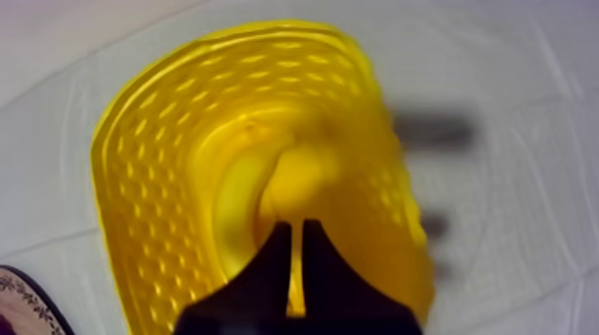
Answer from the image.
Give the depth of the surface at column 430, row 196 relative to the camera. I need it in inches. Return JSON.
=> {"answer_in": 10.6}
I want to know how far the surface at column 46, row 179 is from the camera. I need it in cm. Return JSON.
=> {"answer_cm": 30.8}
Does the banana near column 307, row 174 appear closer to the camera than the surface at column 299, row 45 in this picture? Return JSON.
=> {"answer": false}
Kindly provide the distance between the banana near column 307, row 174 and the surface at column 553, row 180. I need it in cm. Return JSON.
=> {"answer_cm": 22.2}
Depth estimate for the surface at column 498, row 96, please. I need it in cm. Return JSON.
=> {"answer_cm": 27.3}
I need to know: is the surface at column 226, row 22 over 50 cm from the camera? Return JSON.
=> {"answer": false}
